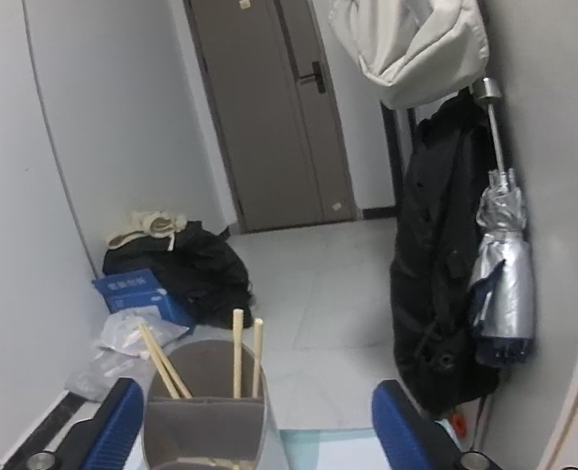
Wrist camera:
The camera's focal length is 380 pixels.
<question>distance camera the spot at pixel (x=54, y=305)
1. 1123 mm
2. 2376 mm</question>
<answer>1</answer>
<question>distance camera the spot at pixel (x=34, y=240)
1. 607 mm
2. 1080 mm
3. 1924 mm</question>
<answer>2</answer>
<question>distance camera the spot at pixel (x=173, y=137)
1. 6364 mm
2. 10979 mm
3. 3689 mm
4. 2138 mm</question>
<answer>4</answer>
